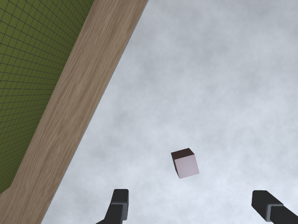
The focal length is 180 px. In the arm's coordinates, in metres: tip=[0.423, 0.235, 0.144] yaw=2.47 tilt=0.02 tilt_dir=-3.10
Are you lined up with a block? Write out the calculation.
Block: pixel (185, 163)
Where the gripper would land: (159, 135)
Offset right in the picture ≈ 0.035 m
Offset up in the picture ≈ -0.034 m
Picture right, in the arm's axes = (cos(yaw), sin(yaw)) = (cos(2.47), sin(2.47)) = (-0.783, 0.622)
Picture up, in the arm's axes = (-sin(yaw), cos(yaw)) = (-0.622, -0.783)
Move = offset right * picture right + offset up * picture up = 0.035 * (-0.783, 0.622) + (-0.034) * (-0.622, -0.783) = (-0.006, 0.048) m
New position = tip + move = (0.423, 0.235) + (-0.006, 0.048) = (0.417, 0.283) m
Distance to move = sqrt((-0.006)^2 + 0.048^2) = 0.048 m
Lined up (within 0.02 m)? 0.048 >= 0.02, so no
